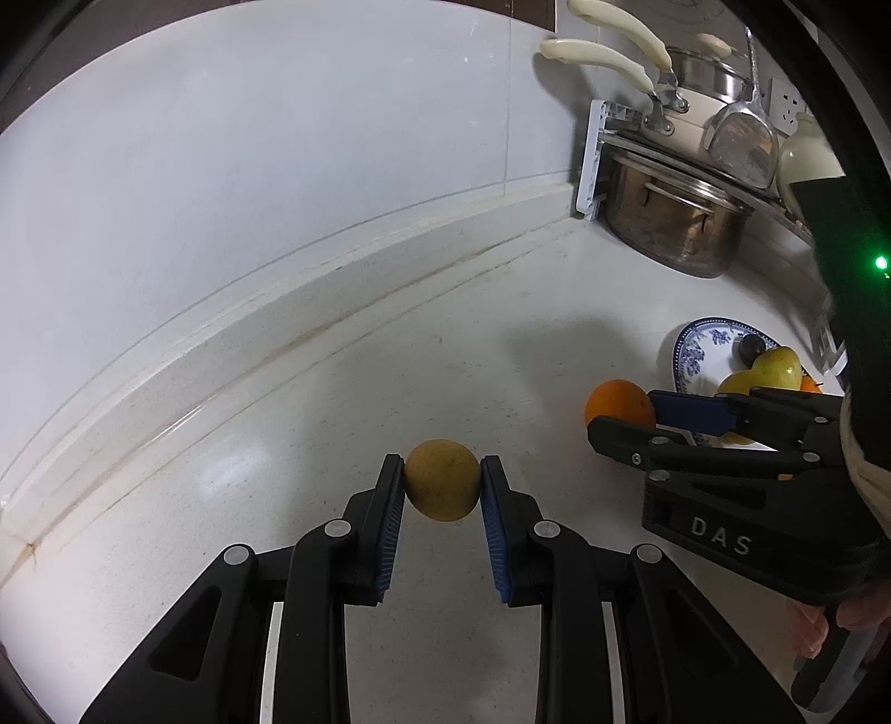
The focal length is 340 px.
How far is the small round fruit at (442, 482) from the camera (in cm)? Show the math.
Real size ≈ 2.7 cm
Opposite edges: (442, 439), (442, 521)
Apparent size = 521 - 439 = 82 px
Distance = focal length × real size / apparent size = 340 × 2.7 / 82 = 11.2 cm
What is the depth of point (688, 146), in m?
0.225
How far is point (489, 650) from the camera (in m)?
0.105
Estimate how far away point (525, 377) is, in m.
0.204
